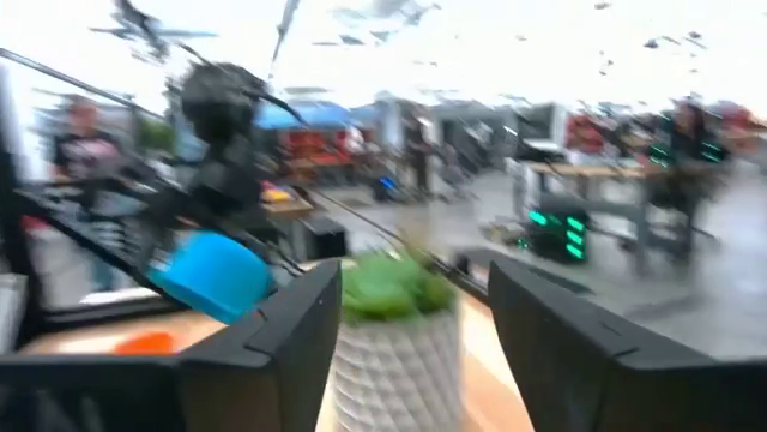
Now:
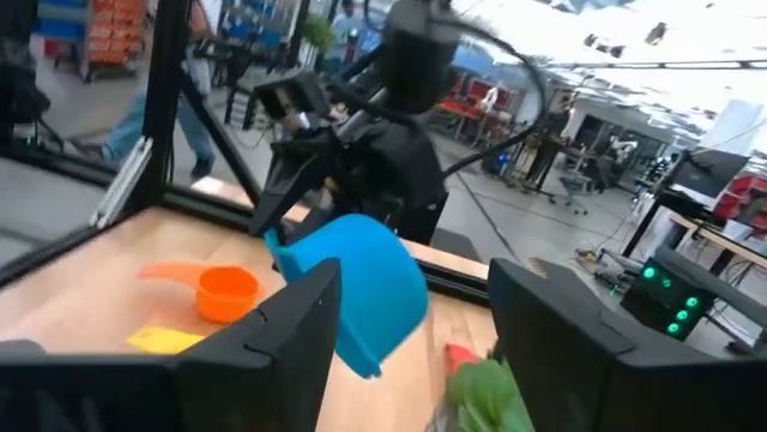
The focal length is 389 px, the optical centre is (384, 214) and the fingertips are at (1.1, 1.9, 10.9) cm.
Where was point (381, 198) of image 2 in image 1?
[232, 218]
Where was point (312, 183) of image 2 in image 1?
[167, 223]
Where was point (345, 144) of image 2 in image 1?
[188, 193]
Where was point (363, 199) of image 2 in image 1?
[219, 224]
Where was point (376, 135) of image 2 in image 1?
[201, 175]
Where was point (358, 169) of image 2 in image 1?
[204, 204]
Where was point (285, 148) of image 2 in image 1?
[140, 210]
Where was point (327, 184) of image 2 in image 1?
[185, 222]
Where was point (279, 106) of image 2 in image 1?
[120, 184]
